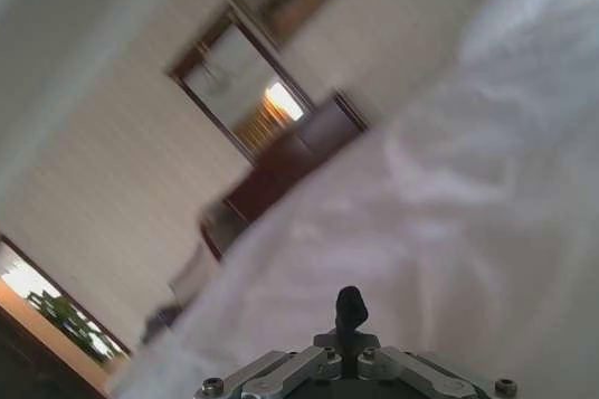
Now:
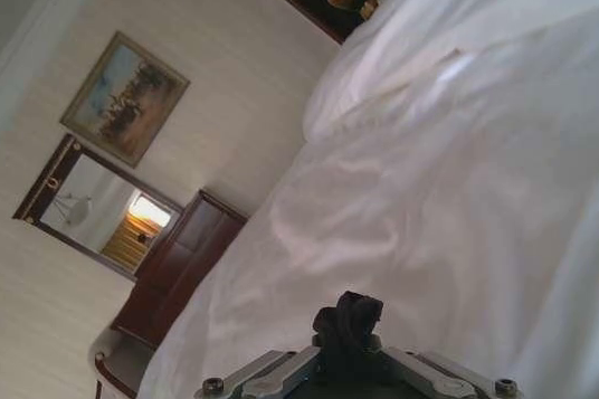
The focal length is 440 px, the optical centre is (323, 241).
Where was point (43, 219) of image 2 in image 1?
[187, 81]
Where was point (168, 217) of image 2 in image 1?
[298, 110]
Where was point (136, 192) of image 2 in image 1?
[275, 78]
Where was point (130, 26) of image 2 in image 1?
out of view
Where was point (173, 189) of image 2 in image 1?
[310, 83]
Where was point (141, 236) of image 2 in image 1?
[270, 122]
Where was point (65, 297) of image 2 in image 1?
[190, 160]
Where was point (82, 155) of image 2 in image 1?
[233, 27]
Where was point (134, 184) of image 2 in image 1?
[275, 70]
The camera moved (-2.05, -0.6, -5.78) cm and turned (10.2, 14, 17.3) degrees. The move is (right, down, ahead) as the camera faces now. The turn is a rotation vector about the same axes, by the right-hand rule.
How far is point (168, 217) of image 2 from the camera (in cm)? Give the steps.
Same point in image 1: (298, 110)
Lens distortion: small
With the camera's turn undone = (298, 110) rotated by (-10.2, -14, -17.3) degrees = (163, 216)
Parallax in x = 163 - 168 = -5 px, too small to triangulate
Estimated depth ≈ 338.7 cm
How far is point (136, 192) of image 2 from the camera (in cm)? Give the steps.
Same point in image 1: (275, 78)
Lens distortion: small
With the camera's turn undone = (275, 78) rotated by (-10.2, -14, -17.3) degrees = (130, 192)
Parallax in x = 130 - 136 = -6 px, too small to triangulate
Estimated depth ≈ 331.9 cm
